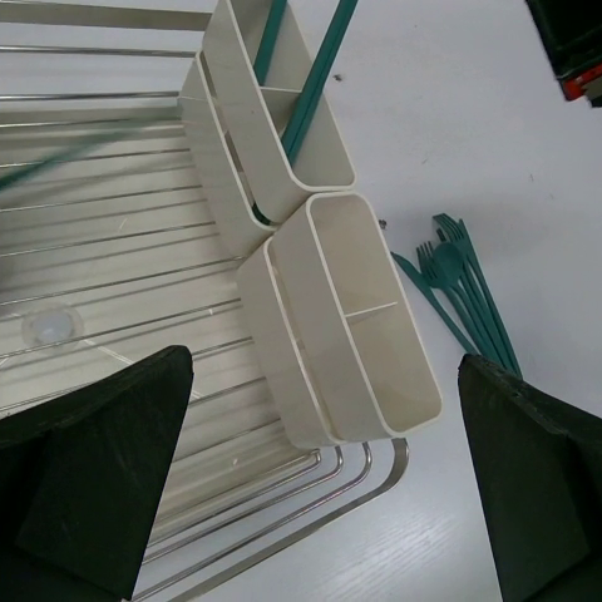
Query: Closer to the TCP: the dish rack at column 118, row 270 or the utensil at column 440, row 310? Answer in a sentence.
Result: The dish rack — that one's closer.
